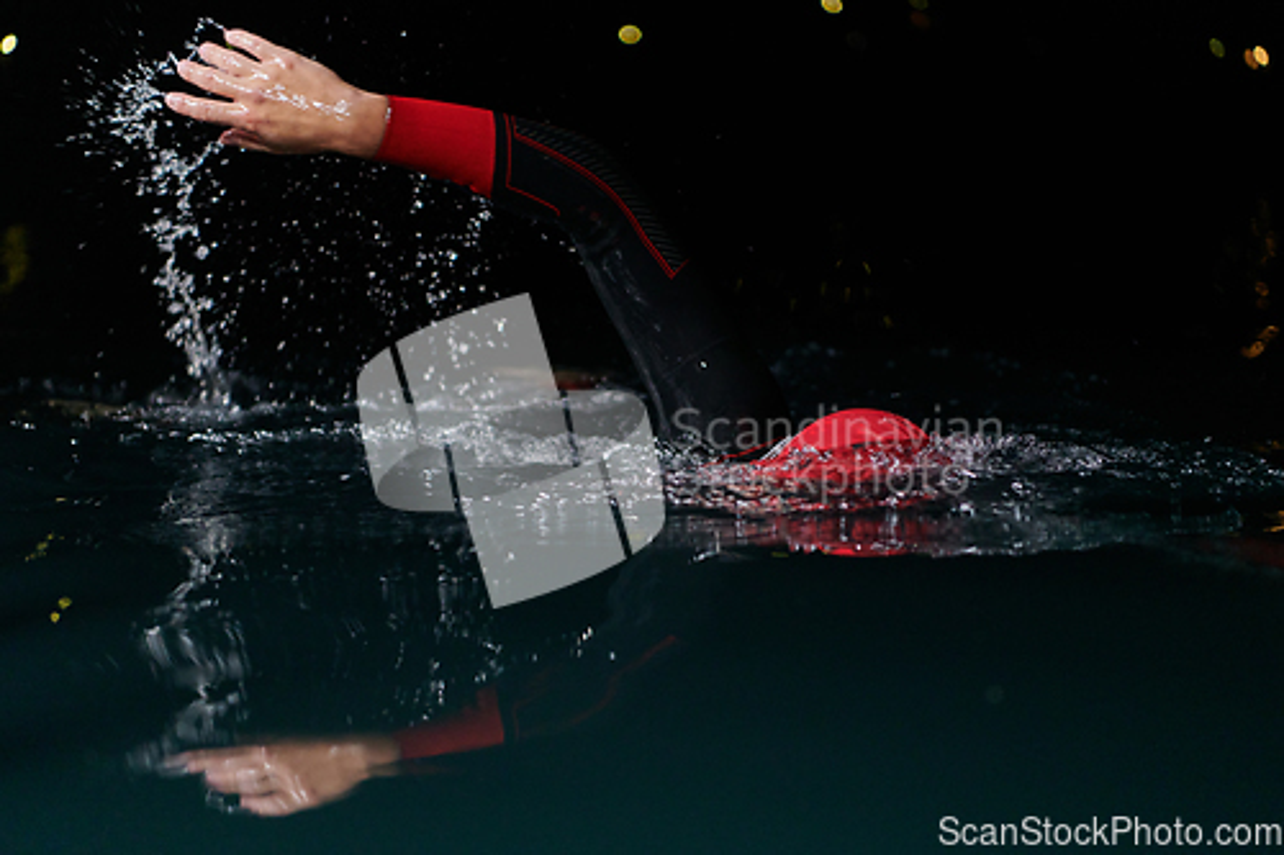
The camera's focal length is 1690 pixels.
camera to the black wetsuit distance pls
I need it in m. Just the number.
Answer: 1.45
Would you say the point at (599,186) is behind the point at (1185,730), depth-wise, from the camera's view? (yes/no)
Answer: yes
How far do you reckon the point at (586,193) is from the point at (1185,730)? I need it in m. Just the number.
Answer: 0.69
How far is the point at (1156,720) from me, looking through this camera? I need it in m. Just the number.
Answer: 0.93
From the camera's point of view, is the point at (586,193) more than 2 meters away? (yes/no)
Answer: no
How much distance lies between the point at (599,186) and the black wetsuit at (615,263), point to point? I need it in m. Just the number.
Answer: 0.07
